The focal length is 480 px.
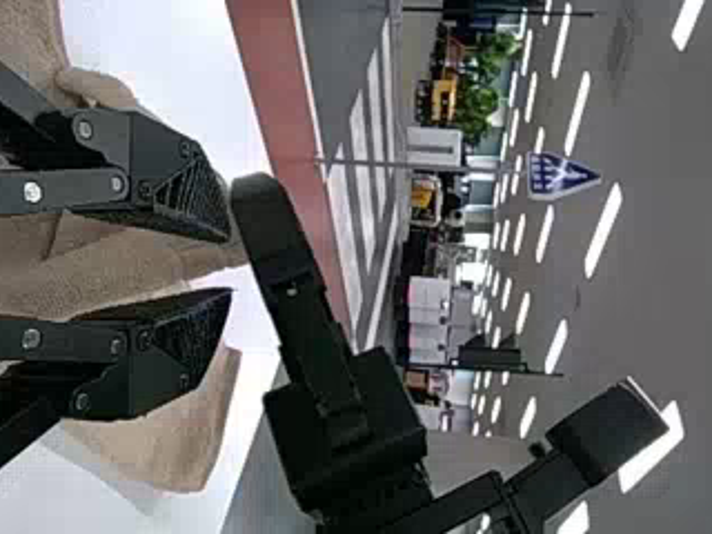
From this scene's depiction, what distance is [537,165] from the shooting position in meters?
3.296

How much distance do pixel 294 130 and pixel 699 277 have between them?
283.0cm

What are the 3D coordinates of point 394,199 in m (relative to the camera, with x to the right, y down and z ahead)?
(0.658, -1.127, 7.977)

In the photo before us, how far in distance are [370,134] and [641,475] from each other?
4.335 m

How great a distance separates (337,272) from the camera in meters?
4.620

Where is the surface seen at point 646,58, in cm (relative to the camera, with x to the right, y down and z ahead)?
(271.1, -194.8, 425.7)

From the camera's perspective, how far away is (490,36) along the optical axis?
10.465m

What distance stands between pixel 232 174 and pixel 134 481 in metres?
0.329

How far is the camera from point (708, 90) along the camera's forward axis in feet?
10.058

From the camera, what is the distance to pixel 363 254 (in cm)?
584.4

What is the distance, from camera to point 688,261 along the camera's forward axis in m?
3.164

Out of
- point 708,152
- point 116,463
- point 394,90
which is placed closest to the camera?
point 116,463

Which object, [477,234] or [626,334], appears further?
[477,234]

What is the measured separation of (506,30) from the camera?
10.416 meters

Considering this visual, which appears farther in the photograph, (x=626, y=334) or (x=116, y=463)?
(x=626, y=334)

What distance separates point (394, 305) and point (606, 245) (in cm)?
471.9

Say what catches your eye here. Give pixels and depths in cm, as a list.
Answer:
- towel [172,443]: 46.4 cm

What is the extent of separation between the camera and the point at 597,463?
0.196 meters
